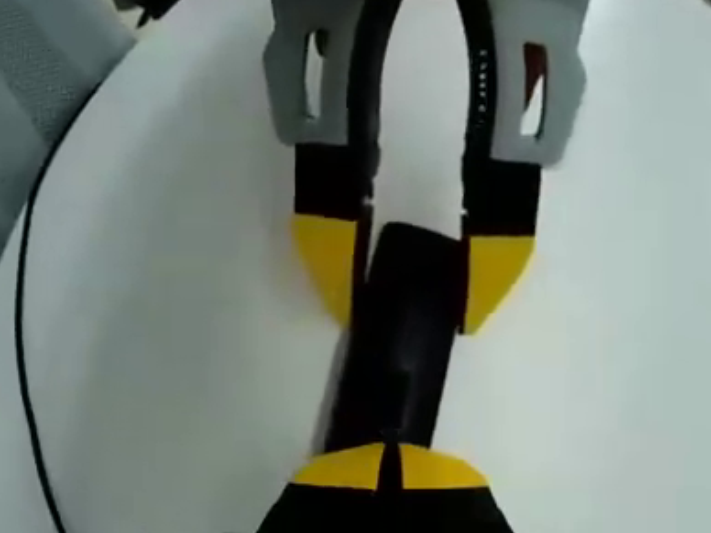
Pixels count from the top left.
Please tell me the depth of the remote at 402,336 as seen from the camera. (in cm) 13.5
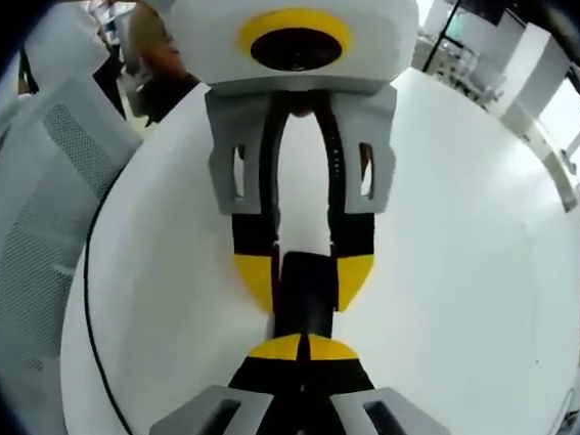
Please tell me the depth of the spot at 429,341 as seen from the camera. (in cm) 13.1
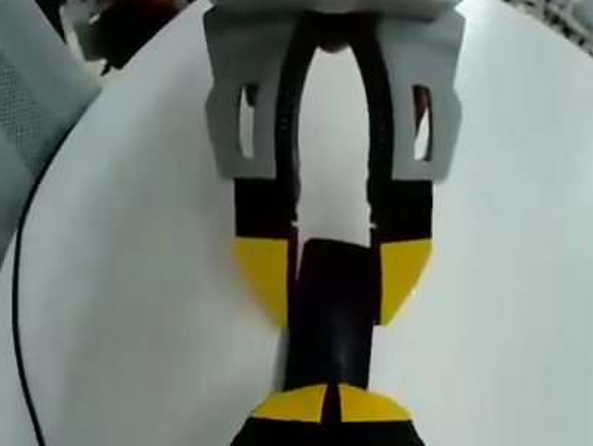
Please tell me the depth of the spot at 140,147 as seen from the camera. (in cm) 19.1
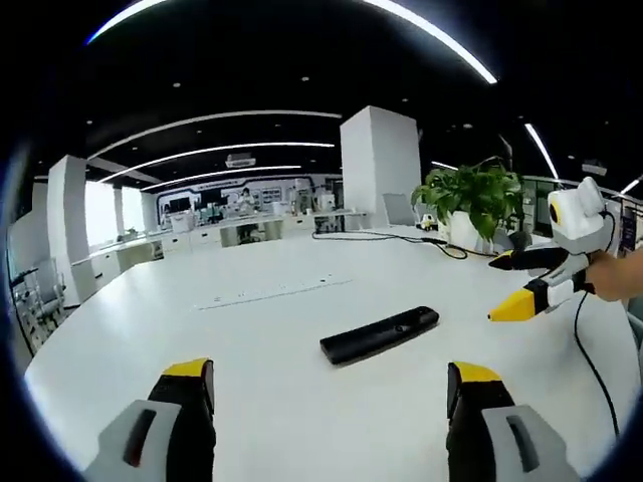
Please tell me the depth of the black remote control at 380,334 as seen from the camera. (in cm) 21.8
